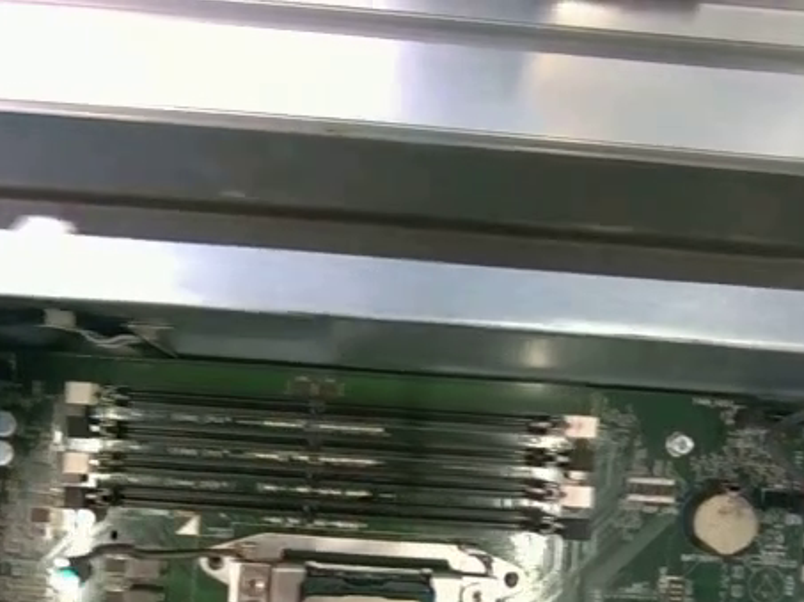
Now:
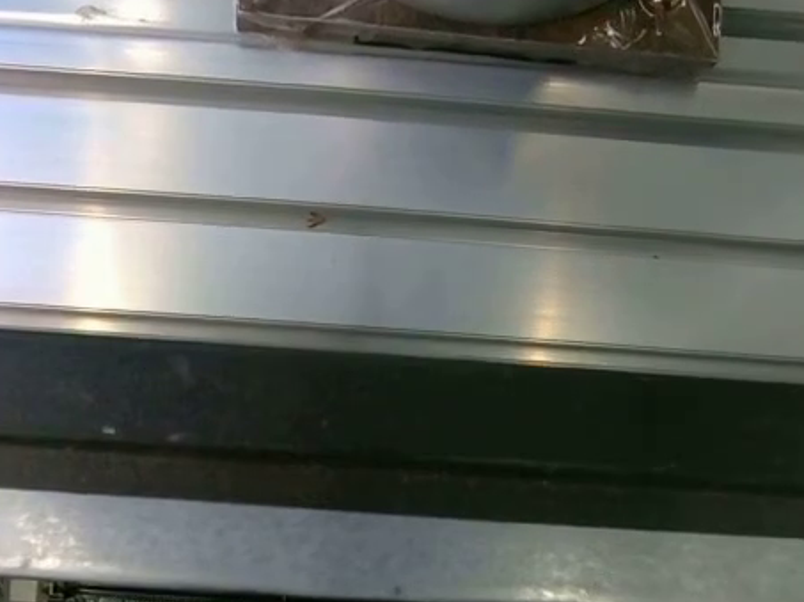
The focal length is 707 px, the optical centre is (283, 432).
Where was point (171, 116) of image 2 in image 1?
[200, 36]
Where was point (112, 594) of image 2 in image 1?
[154, 471]
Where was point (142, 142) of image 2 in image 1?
[173, 62]
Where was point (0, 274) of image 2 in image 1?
hidden
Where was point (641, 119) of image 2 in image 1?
[644, 40]
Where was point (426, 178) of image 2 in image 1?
[439, 97]
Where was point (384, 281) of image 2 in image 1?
hidden
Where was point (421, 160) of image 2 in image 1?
[435, 80]
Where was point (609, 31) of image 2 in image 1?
out of view
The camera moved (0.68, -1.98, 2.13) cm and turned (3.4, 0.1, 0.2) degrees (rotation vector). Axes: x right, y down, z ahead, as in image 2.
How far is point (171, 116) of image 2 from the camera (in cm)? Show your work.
Match in image 1: (200, 36)
Lens distortion: small
Without the rotation = (200, 36) rotated by (-3.4, -0.1, -0.2) degrees = (200, 90)
Disparity in x = 200 - 171 = 29 px
Pixels from centre = 200 - 283 = -83 px
Depth = (focal length * move right - pixels from centre * move ahead) / disparity = (707 * 0.68 - (-83) * 2.13) / 29 = (480.76 - (-176.79)) / 29 = 657.55 / 29 = 22.7 cm
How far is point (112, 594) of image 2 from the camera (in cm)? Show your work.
Match in image 1: (154, 471)
Lens distortion: small
Without the rotation = (154, 471) rotated by (-3.4, -0.1, -0.2) degrees = (152, 514)
Disparity in y = 514 - 594 = -80 px
Pixels from centre = 514 - 432 = 82 px
Depth = (focal length * move down - pixels from centre * move ahead) / disparity = (707 * (-1.98) - 82 * 2.13) / (-80) = (-1399.86 - 174.66) / (-80) = -1574.52 / (-80) = 19.7 cm
